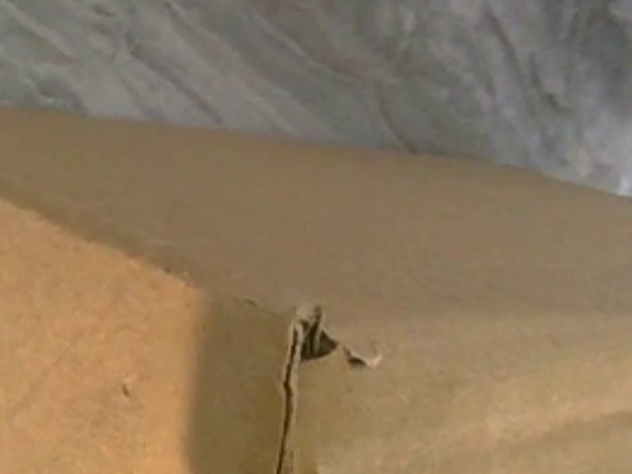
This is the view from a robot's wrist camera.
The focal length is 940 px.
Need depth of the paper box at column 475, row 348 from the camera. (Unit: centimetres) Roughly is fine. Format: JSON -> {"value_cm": 11}
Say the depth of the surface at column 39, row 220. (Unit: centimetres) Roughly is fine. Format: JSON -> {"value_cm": 12}
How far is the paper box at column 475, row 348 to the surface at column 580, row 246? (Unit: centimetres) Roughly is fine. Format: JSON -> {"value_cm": 9}
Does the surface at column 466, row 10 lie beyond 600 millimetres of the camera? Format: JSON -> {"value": false}
